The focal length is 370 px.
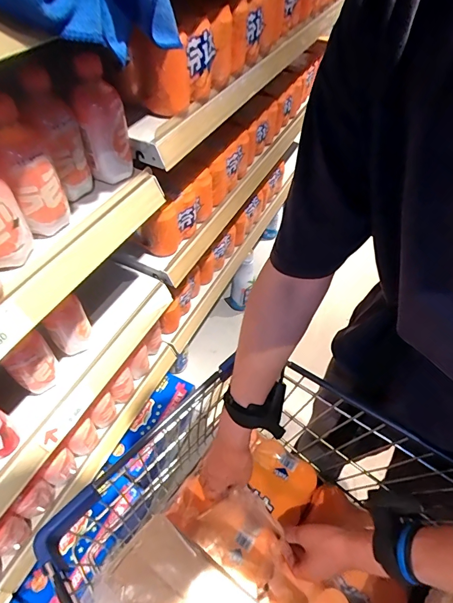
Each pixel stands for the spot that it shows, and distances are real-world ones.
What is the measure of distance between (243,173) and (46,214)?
611mm

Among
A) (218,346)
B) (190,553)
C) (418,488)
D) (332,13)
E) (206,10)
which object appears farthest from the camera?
(218,346)

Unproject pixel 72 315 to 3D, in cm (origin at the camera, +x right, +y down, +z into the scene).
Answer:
(-23.9, 2.2, 57.1)

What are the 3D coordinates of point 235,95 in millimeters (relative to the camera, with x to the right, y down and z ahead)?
(17, -385, 686)

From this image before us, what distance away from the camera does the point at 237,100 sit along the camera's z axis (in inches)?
27.26

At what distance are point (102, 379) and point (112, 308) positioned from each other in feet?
0.455

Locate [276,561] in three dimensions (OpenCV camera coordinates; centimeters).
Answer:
(7.9, 41.0, 57.8)

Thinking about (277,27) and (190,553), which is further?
(277,27)

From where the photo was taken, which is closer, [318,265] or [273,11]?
[318,265]

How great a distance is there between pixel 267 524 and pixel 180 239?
21.87 inches

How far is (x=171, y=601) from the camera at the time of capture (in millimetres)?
318

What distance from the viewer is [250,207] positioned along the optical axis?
1.159 meters

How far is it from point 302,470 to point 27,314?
53.5cm

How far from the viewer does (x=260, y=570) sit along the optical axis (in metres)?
0.572

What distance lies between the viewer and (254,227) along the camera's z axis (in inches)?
48.98

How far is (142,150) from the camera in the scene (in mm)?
537

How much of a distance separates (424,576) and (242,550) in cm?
29.3

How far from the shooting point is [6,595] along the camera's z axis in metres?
0.645

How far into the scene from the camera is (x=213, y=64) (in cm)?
59.0

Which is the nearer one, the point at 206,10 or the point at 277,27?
the point at 206,10

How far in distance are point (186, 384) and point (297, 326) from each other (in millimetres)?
701

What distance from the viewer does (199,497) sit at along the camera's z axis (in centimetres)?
61.7

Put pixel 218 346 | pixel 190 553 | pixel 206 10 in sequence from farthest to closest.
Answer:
1. pixel 218 346
2. pixel 206 10
3. pixel 190 553
